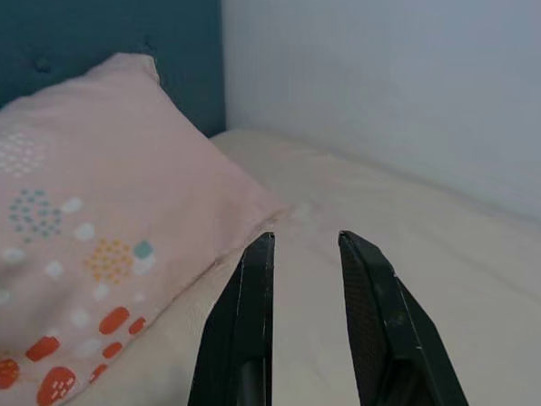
Give the depth of the surface at (156,42) relative to the camera. 0.731 m
Give the depth of the surface at (122,141) relative to the camera. 0.528 m
Give the depth of the surface at (249,115) relative to the camera. 0.955 m
Give the depth of the surface at (300,123) relative to the camera. 0.889 m
Give the depth of the surface at (122,89) relative to the camera. 0.576 m
Give the depth of the surface at (110,191) relative to the camera. 0.486 m
